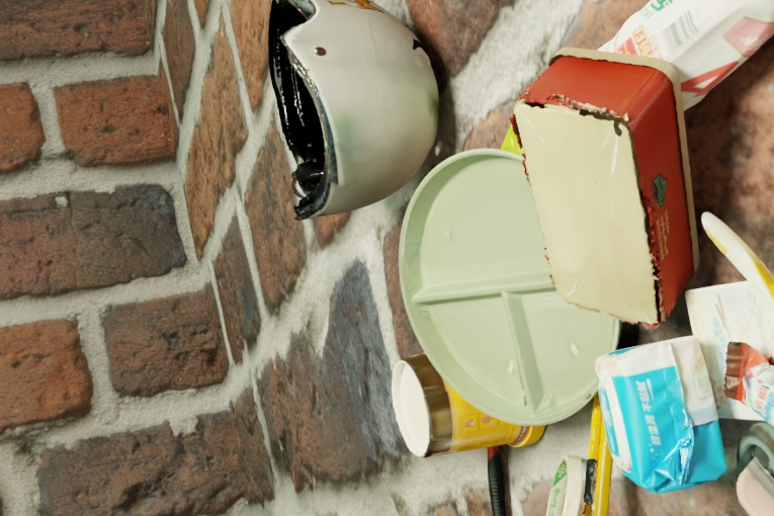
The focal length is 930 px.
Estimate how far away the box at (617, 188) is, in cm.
57.4
